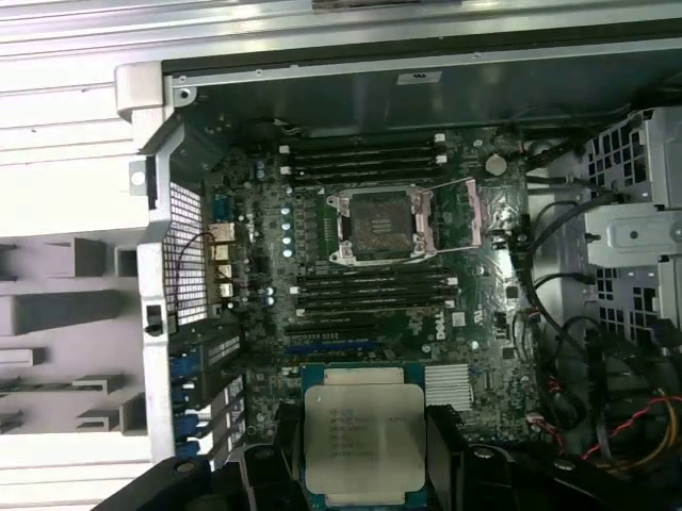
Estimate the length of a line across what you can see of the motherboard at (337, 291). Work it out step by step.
Actual size ≈ 29.3 cm
Endpoints: (210, 298), (517, 283)
Size in the image = √((517 − 210)² + (298 − 283)²) = 307 px
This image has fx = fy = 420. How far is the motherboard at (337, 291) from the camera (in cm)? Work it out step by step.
Depth = focal length × actual size / size in the image = 420 × 29.3 / 307 = 40.1 cm
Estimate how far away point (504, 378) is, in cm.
40.3
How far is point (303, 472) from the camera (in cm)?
14.3
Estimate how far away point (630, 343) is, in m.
0.33
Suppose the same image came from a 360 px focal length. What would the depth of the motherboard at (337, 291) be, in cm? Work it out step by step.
Depth = focal length × actual size / size in the image = 360 × 29.3 / 307 = 34.4 cm
